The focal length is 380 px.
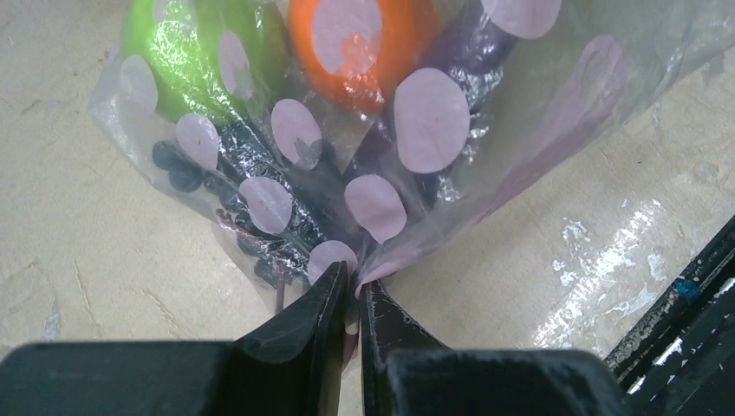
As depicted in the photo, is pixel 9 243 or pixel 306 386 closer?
pixel 306 386

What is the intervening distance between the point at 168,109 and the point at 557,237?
204mm

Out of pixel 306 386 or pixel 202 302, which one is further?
pixel 202 302

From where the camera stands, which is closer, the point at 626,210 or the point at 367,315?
the point at 367,315

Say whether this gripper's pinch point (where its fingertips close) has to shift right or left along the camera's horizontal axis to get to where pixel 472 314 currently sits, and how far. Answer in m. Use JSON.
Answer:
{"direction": "right", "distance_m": 0.062}

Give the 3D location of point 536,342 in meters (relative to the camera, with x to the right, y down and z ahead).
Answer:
(0.087, 0.070, 0.196)

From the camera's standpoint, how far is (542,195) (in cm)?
20.9

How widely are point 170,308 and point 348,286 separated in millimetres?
157

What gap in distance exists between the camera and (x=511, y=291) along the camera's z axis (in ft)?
0.665

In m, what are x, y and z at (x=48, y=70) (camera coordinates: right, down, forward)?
(-0.245, -0.105, 0.280)

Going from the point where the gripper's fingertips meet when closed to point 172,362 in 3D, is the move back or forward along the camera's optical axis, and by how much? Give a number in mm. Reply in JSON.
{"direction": "back", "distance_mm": 117}

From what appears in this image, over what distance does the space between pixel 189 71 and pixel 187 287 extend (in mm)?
137

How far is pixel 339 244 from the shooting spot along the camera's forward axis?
0.145 m

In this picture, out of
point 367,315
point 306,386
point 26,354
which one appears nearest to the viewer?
point 26,354

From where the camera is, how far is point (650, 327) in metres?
0.189

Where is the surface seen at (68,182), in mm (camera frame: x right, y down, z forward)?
(-213, -19, 259)

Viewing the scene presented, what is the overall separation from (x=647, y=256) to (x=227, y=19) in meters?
0.232

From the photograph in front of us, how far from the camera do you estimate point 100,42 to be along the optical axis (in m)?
0.277

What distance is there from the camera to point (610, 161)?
20.6 cm

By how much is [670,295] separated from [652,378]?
0.043m

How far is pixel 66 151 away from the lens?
26.4cm

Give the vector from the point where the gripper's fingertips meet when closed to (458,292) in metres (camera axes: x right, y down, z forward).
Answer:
(0.055, 0.021, 0.059)

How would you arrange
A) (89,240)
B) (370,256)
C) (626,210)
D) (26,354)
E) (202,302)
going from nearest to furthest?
(26,354), (370,256), (626,210), (202,302), (89,240)

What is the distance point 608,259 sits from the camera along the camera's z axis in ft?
0.649

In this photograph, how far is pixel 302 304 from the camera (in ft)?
0.324

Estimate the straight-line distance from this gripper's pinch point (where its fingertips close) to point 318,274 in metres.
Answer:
0.016

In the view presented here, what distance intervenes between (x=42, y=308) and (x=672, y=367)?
14.65 inches
